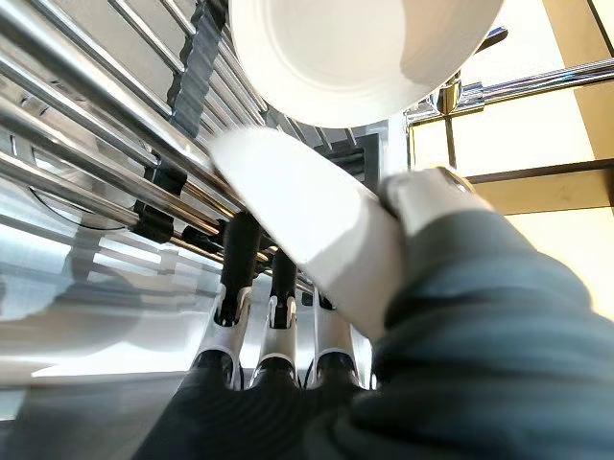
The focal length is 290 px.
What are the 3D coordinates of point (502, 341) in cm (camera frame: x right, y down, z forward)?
(3.5, 1.9, 5.1)

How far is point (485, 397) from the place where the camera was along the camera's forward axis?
47mm

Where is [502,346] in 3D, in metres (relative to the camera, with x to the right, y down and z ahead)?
(0.034, 0.019, 0.051)

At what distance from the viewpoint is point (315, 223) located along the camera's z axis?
87mm

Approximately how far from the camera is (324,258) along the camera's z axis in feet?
0.278

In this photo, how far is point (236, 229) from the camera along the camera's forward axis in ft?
0.334

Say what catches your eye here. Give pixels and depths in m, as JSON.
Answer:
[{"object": "held plate", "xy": [297, 225], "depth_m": 0.087}]

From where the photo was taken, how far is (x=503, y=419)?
0.046 metres

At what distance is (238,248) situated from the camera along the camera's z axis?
0.330ft

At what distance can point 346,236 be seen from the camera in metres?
0.086

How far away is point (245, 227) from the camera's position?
102mm
